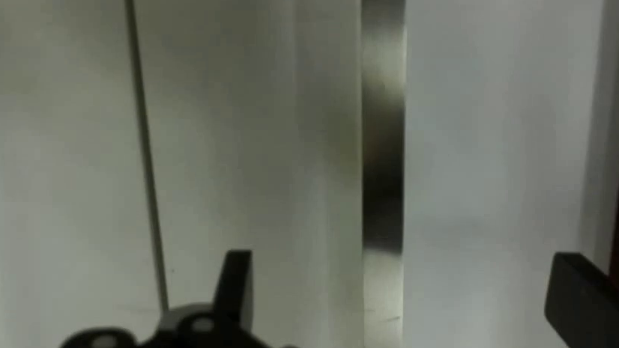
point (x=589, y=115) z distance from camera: 17.7 cm.
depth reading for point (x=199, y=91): 19.6 cm.
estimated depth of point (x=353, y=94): 18.8 cm.
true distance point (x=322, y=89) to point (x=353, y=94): 1.1 cm.
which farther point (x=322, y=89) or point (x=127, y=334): Point (x=322, y=89).
